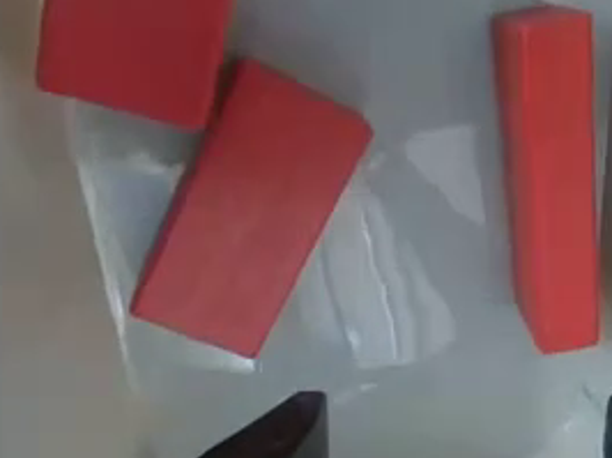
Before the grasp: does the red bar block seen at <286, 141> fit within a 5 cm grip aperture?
yes
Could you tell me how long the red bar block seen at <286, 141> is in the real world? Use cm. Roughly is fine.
roughly 6 cm
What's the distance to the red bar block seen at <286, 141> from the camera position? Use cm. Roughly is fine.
roughly 16 cm
